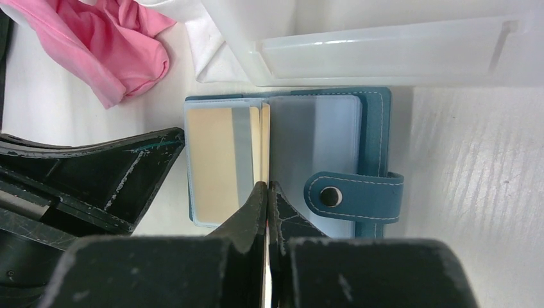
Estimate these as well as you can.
Q: How far away does the spot at (x=42, y=268) sit from the point where this was shot? [metres]
A: 0.170
Q: If I'm looking through this camera, how far away is the spot at (x=237, y=108)? [metres]
A: 0.187
Q: Guess how far the spot at (x=430, y=200) is from the lens. [metres]
A: 0.144
Q: Compared with the spot at (x=212, y=50), is the spot at (x=516, y=135) closer to the camera? Answer yes or no.
A: yes
